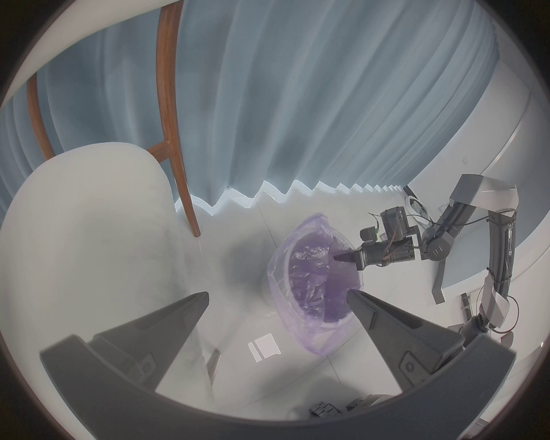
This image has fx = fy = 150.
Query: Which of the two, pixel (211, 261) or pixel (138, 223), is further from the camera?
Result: pixel (211, 261)
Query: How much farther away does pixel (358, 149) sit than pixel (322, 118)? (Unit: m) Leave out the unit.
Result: 0.260
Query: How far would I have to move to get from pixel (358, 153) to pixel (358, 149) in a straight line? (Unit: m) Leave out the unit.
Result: 0.037
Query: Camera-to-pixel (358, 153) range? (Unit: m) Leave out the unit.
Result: 0.745
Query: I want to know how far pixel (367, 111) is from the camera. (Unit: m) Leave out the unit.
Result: 0.474
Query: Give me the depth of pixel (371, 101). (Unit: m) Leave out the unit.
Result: 0.439
